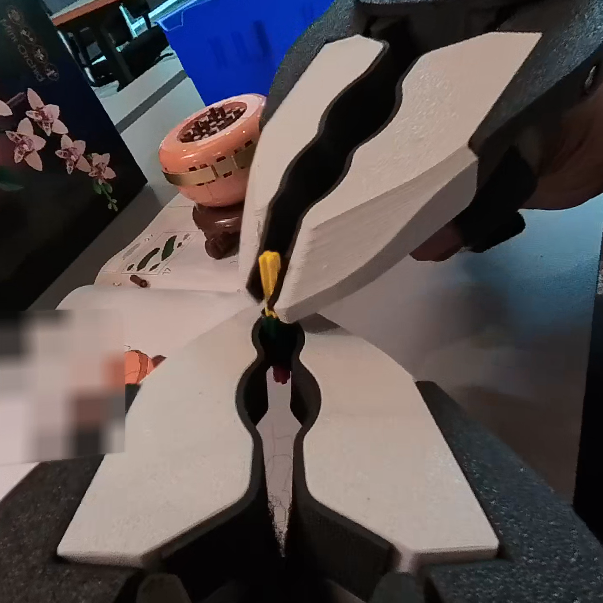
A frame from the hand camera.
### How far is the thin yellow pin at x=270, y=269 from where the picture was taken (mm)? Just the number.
108

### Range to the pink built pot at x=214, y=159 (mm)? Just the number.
268

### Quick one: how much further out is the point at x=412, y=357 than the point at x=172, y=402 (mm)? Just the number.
114

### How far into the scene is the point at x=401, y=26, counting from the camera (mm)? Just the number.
148

